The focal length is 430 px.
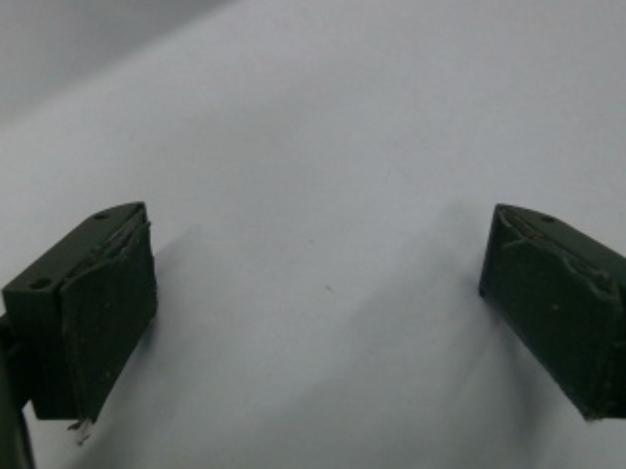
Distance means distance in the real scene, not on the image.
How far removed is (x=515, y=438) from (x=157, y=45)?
150mm

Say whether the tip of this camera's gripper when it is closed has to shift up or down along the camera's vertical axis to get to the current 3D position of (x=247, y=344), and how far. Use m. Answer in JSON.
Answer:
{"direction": "down", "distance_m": 0.024}

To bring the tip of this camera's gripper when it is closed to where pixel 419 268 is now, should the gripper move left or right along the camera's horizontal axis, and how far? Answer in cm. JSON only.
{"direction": "right", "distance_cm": 2.3}

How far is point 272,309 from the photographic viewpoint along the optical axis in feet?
0.335

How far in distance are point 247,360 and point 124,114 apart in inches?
3.24

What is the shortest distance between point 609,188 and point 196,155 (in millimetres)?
118

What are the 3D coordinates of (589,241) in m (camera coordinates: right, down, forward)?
(0.049, 0.001, 0.077)

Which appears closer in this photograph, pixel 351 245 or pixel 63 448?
pixel 63 448

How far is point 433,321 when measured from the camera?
10.4 cm

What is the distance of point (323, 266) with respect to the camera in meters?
0.108

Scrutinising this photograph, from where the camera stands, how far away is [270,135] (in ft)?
0.408

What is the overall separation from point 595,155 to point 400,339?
8.4 centimetres

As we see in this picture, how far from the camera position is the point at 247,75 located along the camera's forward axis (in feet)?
0.440

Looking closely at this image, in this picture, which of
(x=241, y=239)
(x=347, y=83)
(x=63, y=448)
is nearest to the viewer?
(x=63, y=448)

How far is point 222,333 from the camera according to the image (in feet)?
0.325

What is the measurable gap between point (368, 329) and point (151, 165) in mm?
74

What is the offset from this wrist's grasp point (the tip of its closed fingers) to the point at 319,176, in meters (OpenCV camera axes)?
(-0.002, -0.018, 0.007)

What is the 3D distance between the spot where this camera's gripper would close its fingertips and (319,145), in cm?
3.0

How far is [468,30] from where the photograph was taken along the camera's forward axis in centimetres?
14.9

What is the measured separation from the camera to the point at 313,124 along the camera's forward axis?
12.7 cm

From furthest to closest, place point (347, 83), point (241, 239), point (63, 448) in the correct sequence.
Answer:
point (347, 83)
point (241, 239)
point (63, 448)

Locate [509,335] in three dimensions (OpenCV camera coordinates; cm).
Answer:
(4.7, 2.4, 10.4)

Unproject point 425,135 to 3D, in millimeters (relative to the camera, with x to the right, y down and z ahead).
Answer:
(33, -29, 128)

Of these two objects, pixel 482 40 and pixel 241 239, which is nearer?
pixel 241 239

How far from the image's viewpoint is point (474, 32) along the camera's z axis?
0.488 feet

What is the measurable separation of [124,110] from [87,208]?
34 millimetres

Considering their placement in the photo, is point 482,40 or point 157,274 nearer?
point 157,274
